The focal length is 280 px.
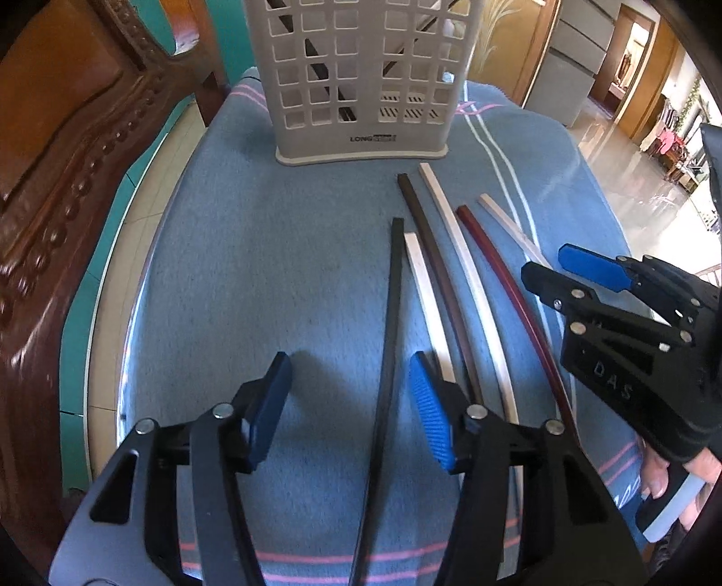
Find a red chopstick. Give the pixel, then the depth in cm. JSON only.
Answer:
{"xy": [510, 289], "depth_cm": 13.8}

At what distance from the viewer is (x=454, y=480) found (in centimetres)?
9.7

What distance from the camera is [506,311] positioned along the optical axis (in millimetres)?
134

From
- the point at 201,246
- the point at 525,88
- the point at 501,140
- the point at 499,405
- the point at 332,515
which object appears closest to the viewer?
the point at 332,515

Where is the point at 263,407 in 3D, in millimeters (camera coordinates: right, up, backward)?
(-27, -37, -81)

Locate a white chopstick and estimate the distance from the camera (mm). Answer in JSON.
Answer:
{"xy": [427, 307], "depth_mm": 131}

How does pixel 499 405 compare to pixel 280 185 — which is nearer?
pixel 499 405

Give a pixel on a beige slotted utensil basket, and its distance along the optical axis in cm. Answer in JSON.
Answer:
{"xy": [366, 81], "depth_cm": 13.3}

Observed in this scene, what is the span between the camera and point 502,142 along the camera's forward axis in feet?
0.649

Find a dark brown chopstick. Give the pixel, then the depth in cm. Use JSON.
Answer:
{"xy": [440, 280], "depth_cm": 14.0}

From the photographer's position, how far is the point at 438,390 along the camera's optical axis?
89mm

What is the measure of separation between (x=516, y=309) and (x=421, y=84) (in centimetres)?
14.8

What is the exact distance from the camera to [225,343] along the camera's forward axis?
12.4cm

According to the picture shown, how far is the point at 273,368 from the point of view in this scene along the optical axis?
102mm

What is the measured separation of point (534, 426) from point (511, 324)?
57 mm

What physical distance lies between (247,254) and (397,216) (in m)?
0.091

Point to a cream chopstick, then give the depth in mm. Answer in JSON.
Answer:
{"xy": [469, 280], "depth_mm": 140}

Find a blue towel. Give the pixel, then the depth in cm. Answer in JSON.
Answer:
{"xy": [271, 271], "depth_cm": 14.4}

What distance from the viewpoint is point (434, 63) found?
0.120 meters

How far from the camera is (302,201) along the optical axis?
0.168m

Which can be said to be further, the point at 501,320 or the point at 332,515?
the point at 501,320

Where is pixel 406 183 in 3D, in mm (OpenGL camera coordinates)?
(38, 70, -170)

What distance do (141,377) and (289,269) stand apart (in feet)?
0.315
